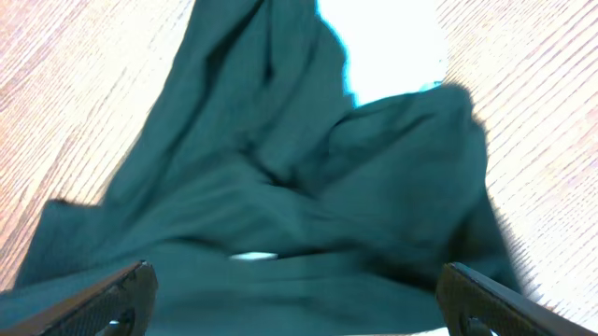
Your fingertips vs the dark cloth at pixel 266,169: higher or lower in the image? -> lower
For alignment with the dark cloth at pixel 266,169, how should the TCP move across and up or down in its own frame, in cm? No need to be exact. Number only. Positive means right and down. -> [-3, 6]
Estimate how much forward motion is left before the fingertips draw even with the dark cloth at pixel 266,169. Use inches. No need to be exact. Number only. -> 8
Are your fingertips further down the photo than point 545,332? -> no
